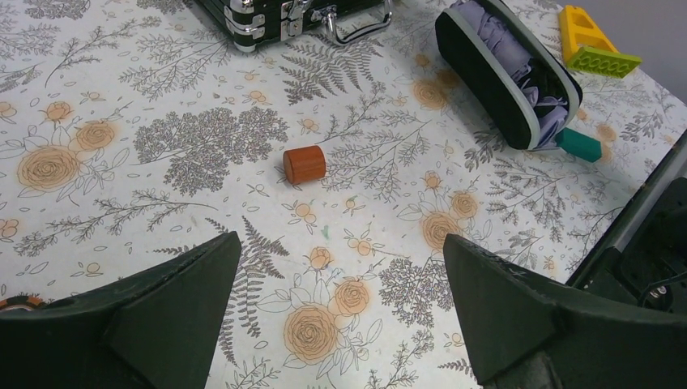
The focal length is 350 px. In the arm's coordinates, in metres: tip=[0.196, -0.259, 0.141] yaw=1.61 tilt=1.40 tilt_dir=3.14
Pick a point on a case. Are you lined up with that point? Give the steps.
Case: pixel (258, 20)
Going straight down, the gripper lands at: (302, 308)
Offset right in the image: about -0.063 m
Offset up in the image: about 0.255 m
Image right, in the arm's axes = (cos(yaw), sin(yaw)) = (cos(1.61), sin(1.61)) = (-0.039, 0.999)
Image up, in the arm's axes = (-sin(yaw), cos(yaw)) = (-0.999, -0.039)
Move = offset right * image right + offset up * image up = -0.063 * (-0.039, 0.999) + 0.255 * (-0.999, -0.039) = (-0.252, -0.073) m
New position = tip + move = (0.196, -0.259) + (-0.252, -0.073) = (-0.056, -0.332) m
Length of the move = sqrt((-0.252)^2 + (-0.073)^2) = 0.262 m
Lined up (within 0.02 m)? 0.262 >= 0.02, so no
